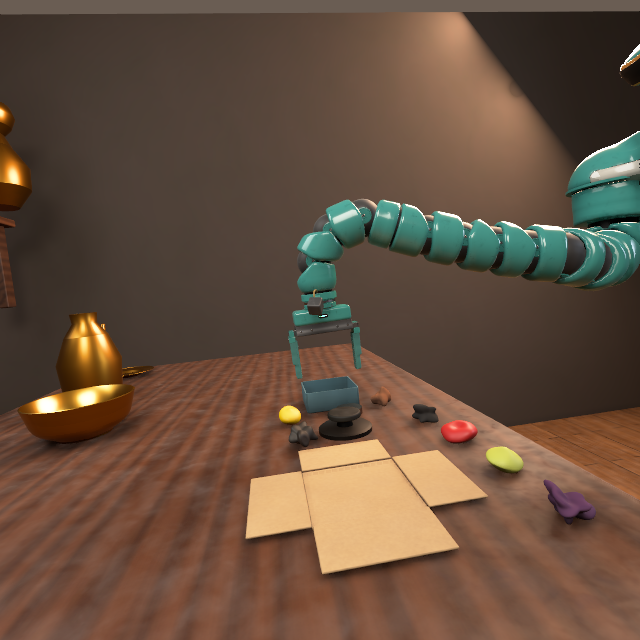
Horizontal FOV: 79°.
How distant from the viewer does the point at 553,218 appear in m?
2.740

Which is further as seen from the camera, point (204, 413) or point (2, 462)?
point (204, 413)

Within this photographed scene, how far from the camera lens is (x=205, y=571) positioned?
41.9 centimetres

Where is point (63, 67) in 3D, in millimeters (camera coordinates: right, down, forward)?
(-1504, -1481, 2266)

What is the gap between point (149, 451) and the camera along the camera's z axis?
782 mm

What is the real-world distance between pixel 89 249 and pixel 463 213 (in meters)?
2.422

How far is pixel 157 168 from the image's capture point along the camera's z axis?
237.0 centimetres

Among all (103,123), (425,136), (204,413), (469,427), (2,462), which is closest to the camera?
(469,427)

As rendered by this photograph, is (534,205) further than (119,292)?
Yes

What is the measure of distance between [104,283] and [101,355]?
1.421 metres

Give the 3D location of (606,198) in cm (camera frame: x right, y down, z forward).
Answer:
(58.5, -24.8, 78.9)

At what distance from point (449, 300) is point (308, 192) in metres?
1.204

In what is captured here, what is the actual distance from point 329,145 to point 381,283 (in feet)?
3.138

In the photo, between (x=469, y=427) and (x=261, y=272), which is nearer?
(x=469, y=427)

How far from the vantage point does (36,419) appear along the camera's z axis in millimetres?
818

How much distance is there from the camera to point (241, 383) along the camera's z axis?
1.323 meters

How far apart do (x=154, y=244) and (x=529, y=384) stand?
8.982 ft

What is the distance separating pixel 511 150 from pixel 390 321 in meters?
1.450

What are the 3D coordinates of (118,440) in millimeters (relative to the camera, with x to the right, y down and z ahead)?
(-451, 270, 866)

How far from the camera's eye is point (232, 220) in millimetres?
2448

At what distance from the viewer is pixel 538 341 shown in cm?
278.4

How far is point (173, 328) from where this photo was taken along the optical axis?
8.010 ft

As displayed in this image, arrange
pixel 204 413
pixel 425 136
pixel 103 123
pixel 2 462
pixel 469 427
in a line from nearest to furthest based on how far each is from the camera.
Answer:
1. pixel 469 427
2. pixel 2 462
3. pixel 204 413
4. pixel 103 123
5. pixel 425 136
